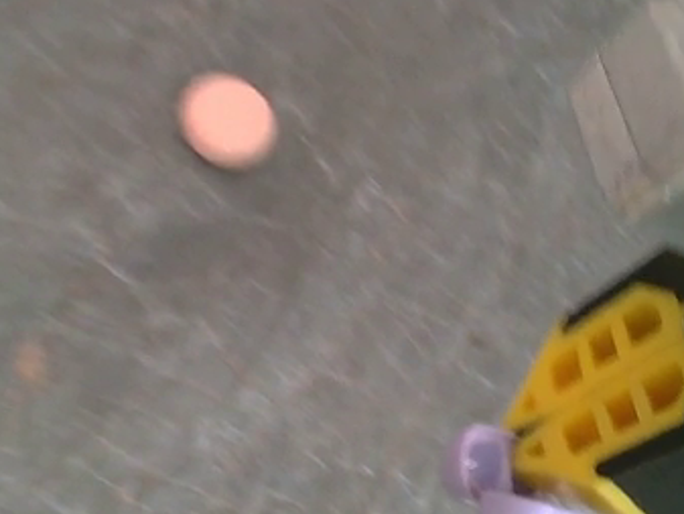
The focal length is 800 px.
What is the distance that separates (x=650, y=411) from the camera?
0.628 feet

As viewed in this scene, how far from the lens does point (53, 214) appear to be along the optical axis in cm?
37.5

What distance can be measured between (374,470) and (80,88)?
0.246 metres

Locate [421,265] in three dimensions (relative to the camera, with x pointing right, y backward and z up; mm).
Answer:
(43, -453, -5)

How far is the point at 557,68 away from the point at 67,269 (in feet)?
1.190

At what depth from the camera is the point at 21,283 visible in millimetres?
355

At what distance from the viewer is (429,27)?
534 mm

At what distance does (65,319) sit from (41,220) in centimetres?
5.2

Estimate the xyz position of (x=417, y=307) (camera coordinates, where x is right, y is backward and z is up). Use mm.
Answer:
(40, -440, -28)

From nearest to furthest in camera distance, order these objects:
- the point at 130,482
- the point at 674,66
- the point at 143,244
the point at 674,66
the point at 130,482
the point at 143,244

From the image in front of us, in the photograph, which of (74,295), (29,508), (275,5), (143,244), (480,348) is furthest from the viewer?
(275,5)

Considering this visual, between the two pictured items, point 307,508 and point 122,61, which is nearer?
point 307,508

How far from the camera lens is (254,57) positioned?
0.465 m

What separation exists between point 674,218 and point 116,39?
0.357 m

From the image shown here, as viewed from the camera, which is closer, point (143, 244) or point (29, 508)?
point (29, 508)

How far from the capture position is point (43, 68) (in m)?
0.405

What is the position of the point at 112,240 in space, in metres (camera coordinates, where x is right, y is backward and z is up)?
(-0.112, -0.382, 0.008)

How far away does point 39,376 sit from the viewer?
1.118ft

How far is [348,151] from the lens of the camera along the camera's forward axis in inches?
18.28

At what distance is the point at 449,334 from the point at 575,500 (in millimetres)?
234

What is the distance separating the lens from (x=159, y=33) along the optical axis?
44.5cm

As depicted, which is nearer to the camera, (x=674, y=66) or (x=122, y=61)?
(x=674, y=66)

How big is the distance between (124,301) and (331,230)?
0.123 metres
